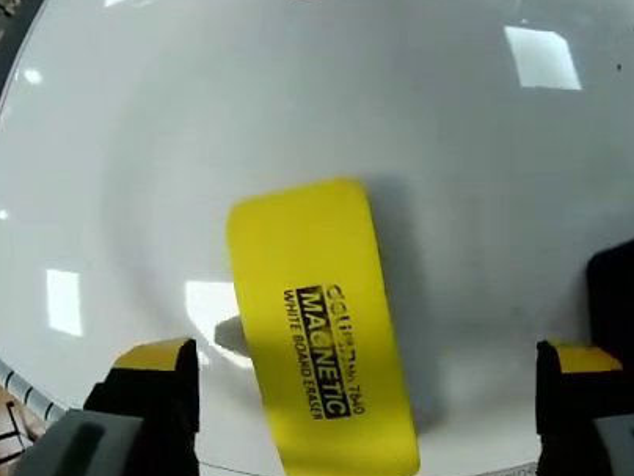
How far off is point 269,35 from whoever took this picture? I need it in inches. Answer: 5.7 in
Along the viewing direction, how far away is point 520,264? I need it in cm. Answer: 11.6 cm
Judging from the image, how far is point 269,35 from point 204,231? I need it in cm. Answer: 10.1 cm
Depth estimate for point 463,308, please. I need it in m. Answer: 0.119 m
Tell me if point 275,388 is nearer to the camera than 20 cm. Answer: yes
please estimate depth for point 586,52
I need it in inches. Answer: 4.4 in
